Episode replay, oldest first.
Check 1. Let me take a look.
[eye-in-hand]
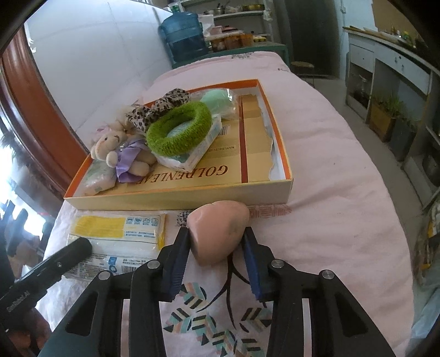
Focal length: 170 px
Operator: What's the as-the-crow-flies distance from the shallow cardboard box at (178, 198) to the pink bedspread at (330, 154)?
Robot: 16.6 cm
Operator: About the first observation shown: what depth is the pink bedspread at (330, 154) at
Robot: 15.6 cm
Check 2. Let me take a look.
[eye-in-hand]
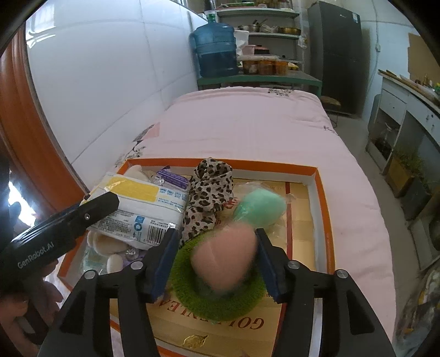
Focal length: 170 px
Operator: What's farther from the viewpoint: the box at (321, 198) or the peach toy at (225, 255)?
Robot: the box
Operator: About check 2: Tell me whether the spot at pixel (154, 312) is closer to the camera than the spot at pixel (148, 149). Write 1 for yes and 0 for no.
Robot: 1
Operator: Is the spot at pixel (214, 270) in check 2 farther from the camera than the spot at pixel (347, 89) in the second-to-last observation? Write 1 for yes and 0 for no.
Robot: 0
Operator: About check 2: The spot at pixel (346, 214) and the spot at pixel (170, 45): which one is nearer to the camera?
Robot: the spot at pixel (346, 214)
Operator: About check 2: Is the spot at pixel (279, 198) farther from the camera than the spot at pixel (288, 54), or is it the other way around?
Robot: the spot at pixel (288, 54)
